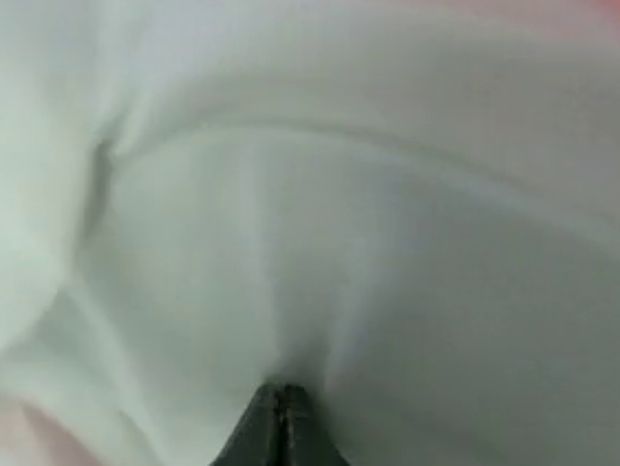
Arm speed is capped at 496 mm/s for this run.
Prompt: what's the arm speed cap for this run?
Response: The arm speed cap is 496 mm/s.

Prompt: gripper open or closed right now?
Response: The gripper looks closed, with its dark tips together.

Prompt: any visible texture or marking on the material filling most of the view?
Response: It has soft creases and a curved line that looks like a seam or fold.

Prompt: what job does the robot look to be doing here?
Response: It seems to be handling a piece of pale fabric.

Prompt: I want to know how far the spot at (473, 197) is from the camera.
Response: 22.0 centimeters

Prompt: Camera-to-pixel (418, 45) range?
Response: 22.9 centimeters

